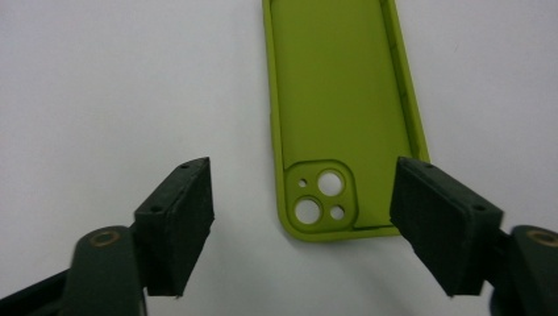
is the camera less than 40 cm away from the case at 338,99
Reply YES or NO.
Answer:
YES
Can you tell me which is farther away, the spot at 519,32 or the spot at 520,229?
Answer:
the spot at 519,32
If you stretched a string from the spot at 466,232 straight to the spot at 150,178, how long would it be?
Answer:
13.9 cm
